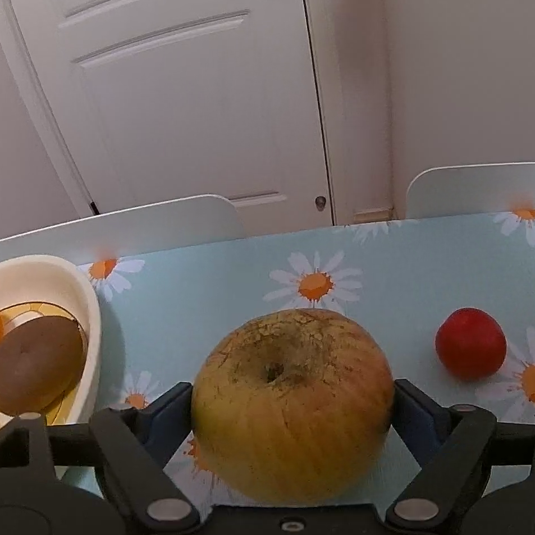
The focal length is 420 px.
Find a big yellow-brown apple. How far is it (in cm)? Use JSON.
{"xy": [293, 405], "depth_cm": 11.5}
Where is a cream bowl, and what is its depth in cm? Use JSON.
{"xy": [88, 298], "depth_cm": 20.7}
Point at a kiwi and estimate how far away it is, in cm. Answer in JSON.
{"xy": [32, 371], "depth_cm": 17.6}
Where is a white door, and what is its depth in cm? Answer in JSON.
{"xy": [187, 63], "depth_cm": 95.7}
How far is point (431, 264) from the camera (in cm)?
23.6
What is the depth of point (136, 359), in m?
0.221
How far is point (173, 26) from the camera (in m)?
0.876
